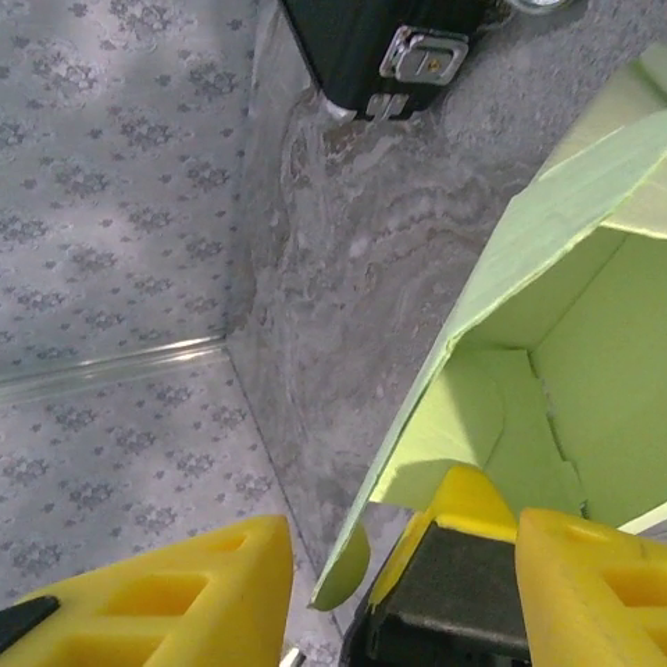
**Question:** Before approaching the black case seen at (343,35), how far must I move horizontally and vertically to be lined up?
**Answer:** Left 1.0 inches, then up 3.6 inches

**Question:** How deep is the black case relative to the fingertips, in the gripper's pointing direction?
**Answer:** 8.5 inches

